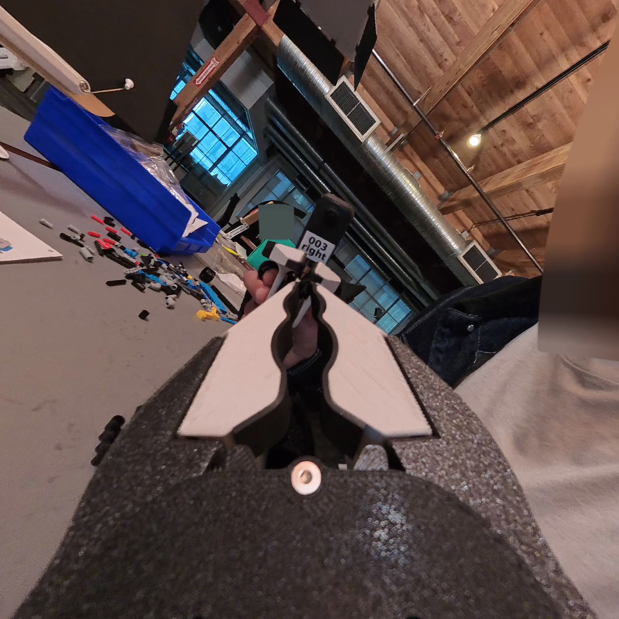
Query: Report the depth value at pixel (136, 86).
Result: 38.9cm
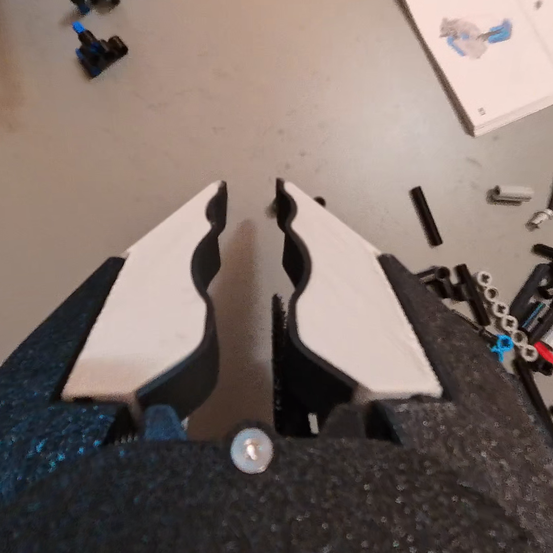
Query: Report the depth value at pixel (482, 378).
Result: 7.1cm
